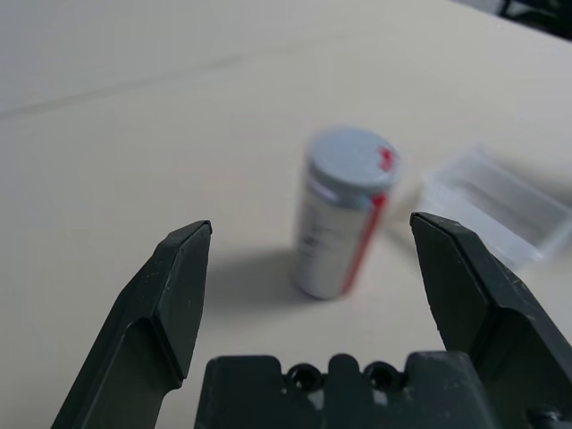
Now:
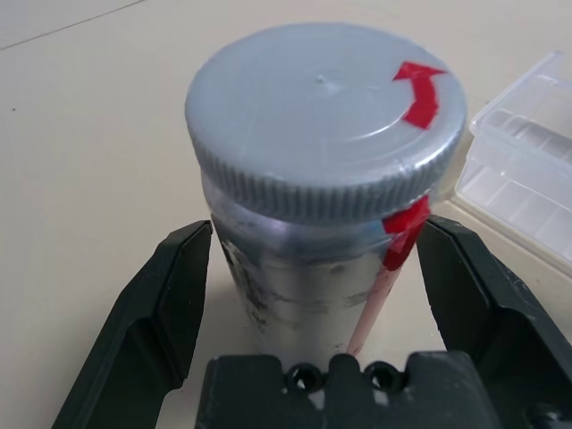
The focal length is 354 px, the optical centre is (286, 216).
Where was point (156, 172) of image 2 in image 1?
[224, 185]
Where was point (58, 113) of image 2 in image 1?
[156, 140]
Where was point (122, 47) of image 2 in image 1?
[195, 99]
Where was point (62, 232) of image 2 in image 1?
[166, 215]
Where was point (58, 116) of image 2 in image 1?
[156, 142]
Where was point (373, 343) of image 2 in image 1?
[355, 295]
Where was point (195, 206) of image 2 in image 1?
[250, 209]
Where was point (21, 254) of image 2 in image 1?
[143, 224]
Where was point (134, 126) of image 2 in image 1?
[207, 154]
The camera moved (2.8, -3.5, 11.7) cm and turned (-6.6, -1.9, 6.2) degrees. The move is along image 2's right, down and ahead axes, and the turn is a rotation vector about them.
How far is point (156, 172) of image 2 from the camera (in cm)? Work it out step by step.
Same point in image 1: (224, 185)
Lens distortion: small
Corrected for the turn = (224, 185) rotated by (6.6, 1.9, -6.2) degrees = (230, 150)
Shift in x = 230 - 156 = 74 px
Pixels from centre = 230 - 286 = -56 px
Depth = (focal length · move right - pixels from centre · move ahead) / shift = (354 · 2.8 - (-56) · 11.7) / 74 = (991.2 - (-655.2)) / 74 = 1646.4 / 74 = 22.2 cm
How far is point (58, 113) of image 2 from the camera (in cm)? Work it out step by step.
Same point in image 1: (156, 140)
Lens distortion: small
Corrected for the turn = (156, 140) rotated by (6.6, 1.9, -6.2) degrees = (156, 112)
Shift in x = 156 - 58 = 98 px
Pixels from centre = 156 - 286 = -130 px
Depth = (focal length · move right - pixels from centre · move ahead) / shift = (354 · 2.8 - (-130) · 11.7) / 98 = (991.2 - (-1521)) / 98 = 2512.2 / 98 = 25.6 cm
